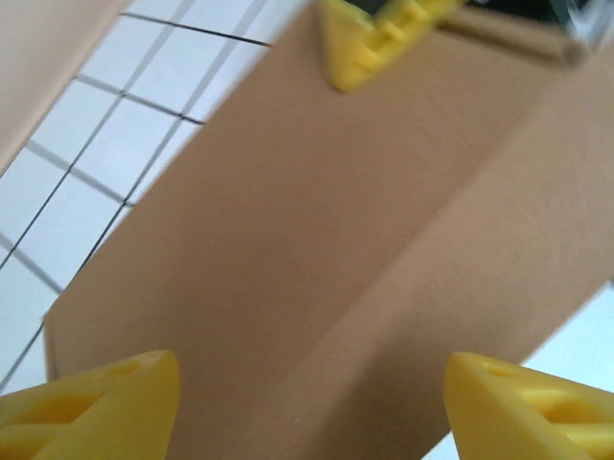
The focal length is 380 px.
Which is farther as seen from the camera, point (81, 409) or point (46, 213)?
point (46, 213)

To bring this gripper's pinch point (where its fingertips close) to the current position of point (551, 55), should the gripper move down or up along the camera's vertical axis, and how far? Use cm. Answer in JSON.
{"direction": "up", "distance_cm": 9.2}

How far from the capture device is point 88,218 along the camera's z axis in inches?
14.38

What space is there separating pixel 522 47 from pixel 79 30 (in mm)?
534

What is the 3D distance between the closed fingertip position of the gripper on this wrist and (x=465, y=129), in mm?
98

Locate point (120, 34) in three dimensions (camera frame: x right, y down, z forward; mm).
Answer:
(-226, -243, 459)

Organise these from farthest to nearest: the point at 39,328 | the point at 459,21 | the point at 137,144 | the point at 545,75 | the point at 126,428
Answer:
the point at 137,144, the point at 39,328, the point at 459,21, the point at 545,75, the point at 126,428

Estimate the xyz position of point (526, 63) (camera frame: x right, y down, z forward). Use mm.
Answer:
(75, -57, 128)

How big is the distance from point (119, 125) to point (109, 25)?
174 mm

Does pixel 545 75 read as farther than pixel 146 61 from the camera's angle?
No

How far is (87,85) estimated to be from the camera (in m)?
0.444

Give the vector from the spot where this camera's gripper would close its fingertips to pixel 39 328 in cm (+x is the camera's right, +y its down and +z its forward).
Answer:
(-24.0, 5.2, 24.4)

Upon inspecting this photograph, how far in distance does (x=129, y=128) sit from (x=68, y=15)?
0.667ft

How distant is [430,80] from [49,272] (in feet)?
1.226

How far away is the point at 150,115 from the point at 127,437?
377mm

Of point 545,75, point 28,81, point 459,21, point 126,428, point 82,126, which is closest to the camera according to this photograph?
point 126,428

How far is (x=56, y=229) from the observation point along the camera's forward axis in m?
0.376

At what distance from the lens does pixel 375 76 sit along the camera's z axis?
165 mm

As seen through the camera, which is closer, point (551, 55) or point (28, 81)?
point (551, 55)

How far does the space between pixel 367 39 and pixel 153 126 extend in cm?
29.1

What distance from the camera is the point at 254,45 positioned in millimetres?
371

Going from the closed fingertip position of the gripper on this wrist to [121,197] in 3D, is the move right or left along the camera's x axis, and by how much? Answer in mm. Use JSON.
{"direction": "left", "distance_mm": 177}

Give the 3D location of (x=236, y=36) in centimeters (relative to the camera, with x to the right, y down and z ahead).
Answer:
(-7.0, -20.0, 38.6)

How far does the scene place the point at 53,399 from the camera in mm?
70

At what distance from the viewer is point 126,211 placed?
353 millimetres

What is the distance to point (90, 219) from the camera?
0.364 m

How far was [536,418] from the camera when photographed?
0.062m
